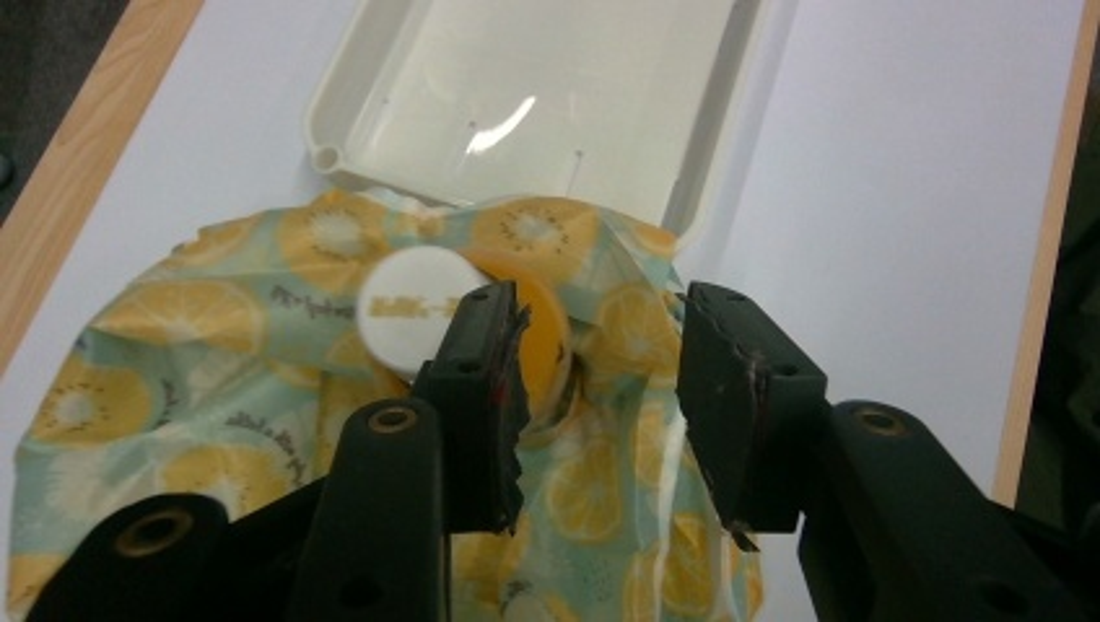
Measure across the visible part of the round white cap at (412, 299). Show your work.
Actual size: about 4.1 cm
Edges: (371, 354), (450, 249)
Size in pixels = sqrt((450 - 371)^2 + (354 - 249)^2) = 131 px
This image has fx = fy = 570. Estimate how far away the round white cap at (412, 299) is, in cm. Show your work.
Distance from the camera = focal length * actual size / size in pixels = 570 * 4.1 / 131 = 17.8 cm
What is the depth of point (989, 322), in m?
0.28
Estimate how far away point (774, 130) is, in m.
0.31
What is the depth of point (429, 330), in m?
0.17
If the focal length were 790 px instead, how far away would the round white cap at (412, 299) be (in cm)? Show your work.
Distance from the camera = focal length * actual size / size in pixels = 790 * 4.1 / 131 = 24.7 cm
